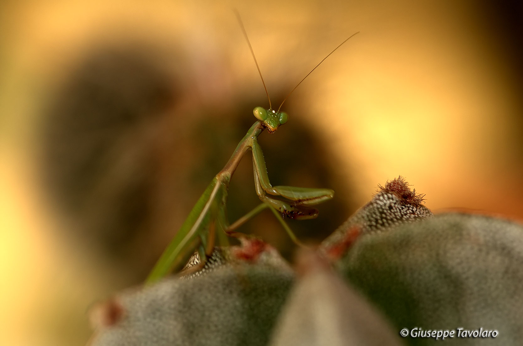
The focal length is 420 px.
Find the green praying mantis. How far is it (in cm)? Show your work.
Pixel: (217, 194)
Edge pixels: (150, 282), (355, 33)
Size in the image = sqrt((355 - 150)^2 + (282 - 33)^2) = 323 px
Actual size: about 5.5 cm
Distance = focal length * actual size / size in the image = 420 * 5.5 / 323 = 7.2 cm
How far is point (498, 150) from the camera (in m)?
0.106
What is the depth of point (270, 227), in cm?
11.0
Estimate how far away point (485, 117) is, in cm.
10.7
